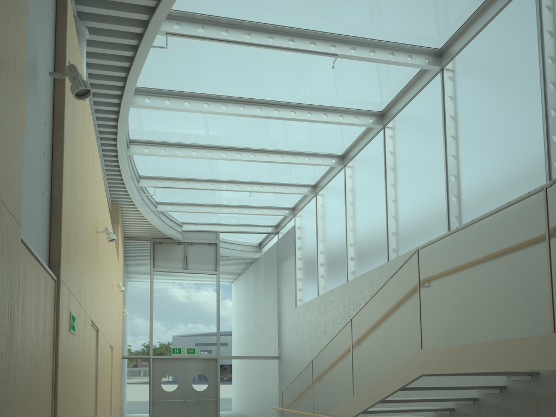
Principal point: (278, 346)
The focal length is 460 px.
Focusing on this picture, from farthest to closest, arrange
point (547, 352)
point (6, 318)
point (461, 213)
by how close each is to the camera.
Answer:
point (461, 213) → point (547, 352) → point (6, 318)

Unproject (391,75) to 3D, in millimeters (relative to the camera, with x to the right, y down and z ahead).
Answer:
(1779, -4263, 7247)

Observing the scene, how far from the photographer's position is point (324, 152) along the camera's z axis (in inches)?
387

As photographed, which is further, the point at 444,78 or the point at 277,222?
the point at 277,222

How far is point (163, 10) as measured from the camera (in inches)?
193

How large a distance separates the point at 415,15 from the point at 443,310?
4.36m

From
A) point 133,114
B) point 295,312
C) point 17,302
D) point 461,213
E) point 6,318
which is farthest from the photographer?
point 295,312

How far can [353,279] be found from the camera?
9526 millimetres

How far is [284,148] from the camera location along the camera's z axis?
31.2 ft

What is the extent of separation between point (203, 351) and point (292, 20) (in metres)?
9.48

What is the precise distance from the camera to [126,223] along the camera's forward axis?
12.3 meters

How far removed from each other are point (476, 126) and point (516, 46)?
927mm

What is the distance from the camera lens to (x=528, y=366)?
325 centimetres

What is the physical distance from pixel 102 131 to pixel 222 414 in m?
8.64

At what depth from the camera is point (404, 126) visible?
7.77 m

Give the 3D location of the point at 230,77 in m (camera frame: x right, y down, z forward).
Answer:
(-0.72, -4.09, 7.00)

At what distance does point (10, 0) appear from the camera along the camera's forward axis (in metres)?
1.84

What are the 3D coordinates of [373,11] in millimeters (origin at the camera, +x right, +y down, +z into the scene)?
(1211, -4256, 5862)

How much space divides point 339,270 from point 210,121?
4.01 meters

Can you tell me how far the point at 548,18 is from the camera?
502cm

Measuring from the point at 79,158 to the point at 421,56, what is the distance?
213 inches

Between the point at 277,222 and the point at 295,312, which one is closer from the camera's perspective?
the point at 295,312
